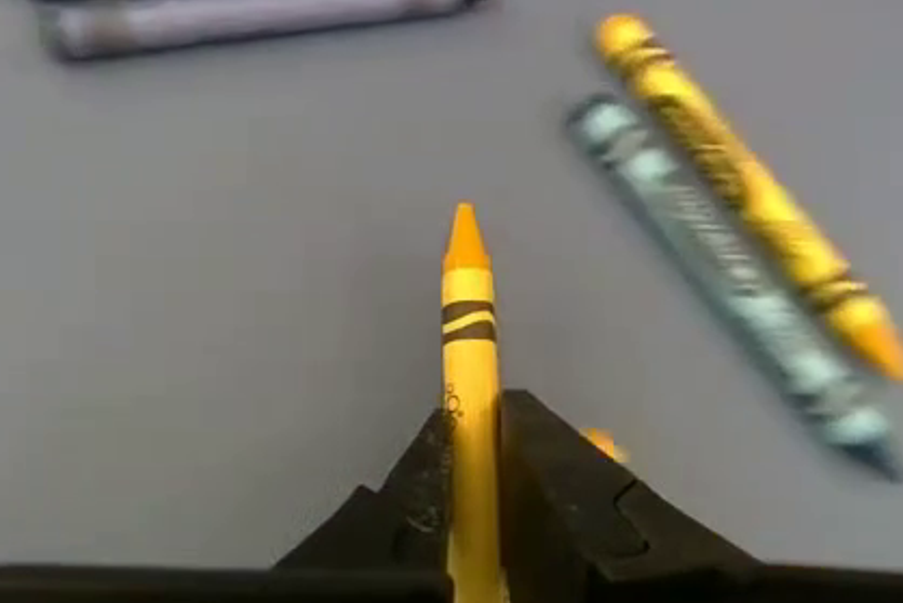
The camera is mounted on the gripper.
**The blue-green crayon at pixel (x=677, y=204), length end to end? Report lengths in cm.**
9.1 cm.

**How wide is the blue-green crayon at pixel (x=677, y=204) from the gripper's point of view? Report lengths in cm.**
1.2 cm.

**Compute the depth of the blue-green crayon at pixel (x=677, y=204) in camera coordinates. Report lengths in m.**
0.134 m.

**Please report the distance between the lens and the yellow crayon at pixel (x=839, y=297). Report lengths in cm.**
13.3 cm.

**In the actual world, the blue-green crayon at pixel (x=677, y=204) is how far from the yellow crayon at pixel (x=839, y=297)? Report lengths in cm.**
3.5 cm.

